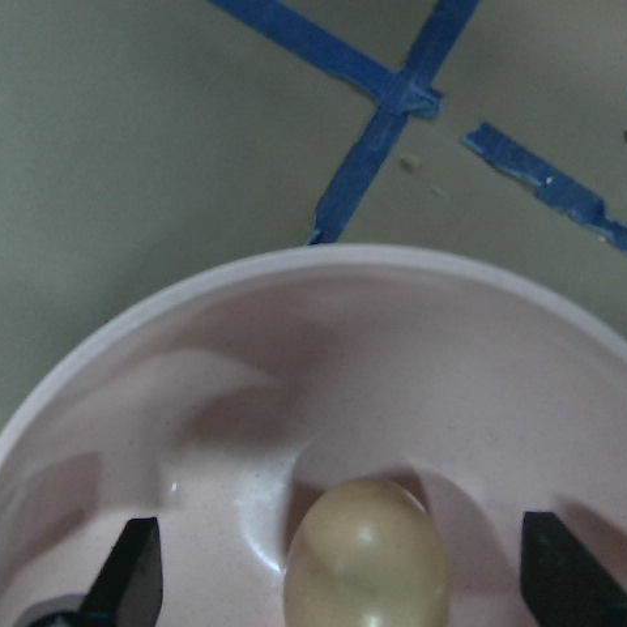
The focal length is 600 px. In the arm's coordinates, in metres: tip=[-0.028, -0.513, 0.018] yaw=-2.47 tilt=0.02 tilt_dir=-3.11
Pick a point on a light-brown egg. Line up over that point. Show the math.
Light-brown egg: at (365, 555)
Spot straight below the gripper: (336, 532)
Error right in the picture ≈ 0.006 m
Error up in the picture ≈ 0.001 m
Picture right, in the arm's axes = (cos(yaw), sin(yaw)) = (cos(-2.47), sin(-2.47)) = (-0.783, -0.622)
Picture up, in the arm's axes = (-sin(yaw), cos(yaw)) = (0.622, -0.783)
Move = error right · picture right + error up · picture up = 0.006 · (-0.783, -0.622) + 0.001 · (0.622, -0.783) = (-0.004, -0.005) m
New position = tip + move = (-0.028, -0.513) + (-0.004, -0.005) = (-0.032, -0.518) m
Distance to move = √((-0.004)² + (-0.005)²) = 0.006 m
Lined up before moving (within 0.02 m)? 0.006 < 0.02, so yes
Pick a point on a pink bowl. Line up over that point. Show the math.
Pink bowl: at (261, 340)
Spot straight below the gripper: (336, 532)
Error right in the picture ≈ -0.019 m
Error up in the picture ≈ 0.052 m
Picture right, in the arm's axes = (cos(yaw), sin(yaw)) = (cos(-2.47), sin(-2.47)) = (-0.783, -0.622)
Picture up, in the arm's axes = (-sin(yaw), cos(yaw)) = (0.622, -0.783)
Move = error right · picture right + error up · picture up = -0.019 · (-0.783, -0.622) + 0.052 · (0.622, -0.783) = (0.047, -0.029) m
New position = tip + move = (-0.028, -0.513) + (0.047, -0.029) = (0.019, -0.542) m
Distance to move = √(0.047² + (-0.029)²) = 0.055 m
Lined up before moving (within 0.02 m)? 0.055 ≥ 0.02, so no
